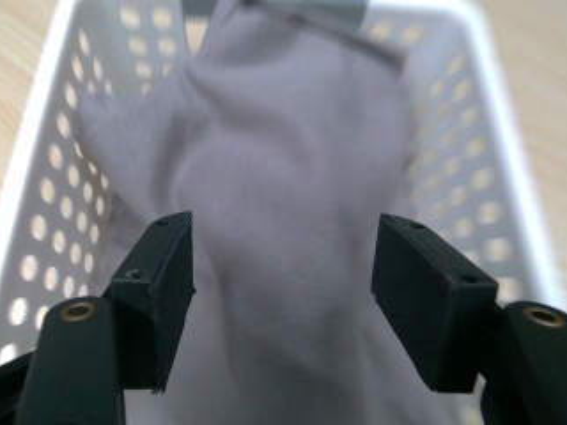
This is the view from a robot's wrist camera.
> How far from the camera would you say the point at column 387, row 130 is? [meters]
Approximately 0.200 meters.
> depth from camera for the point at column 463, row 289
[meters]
I'd say 0.071 meters.
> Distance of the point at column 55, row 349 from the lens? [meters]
0.053 meters.
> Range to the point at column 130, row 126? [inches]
It's 6.5 inches away.
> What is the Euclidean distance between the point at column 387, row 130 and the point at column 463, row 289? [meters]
roughly 0.142 meters
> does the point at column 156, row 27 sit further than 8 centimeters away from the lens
yes
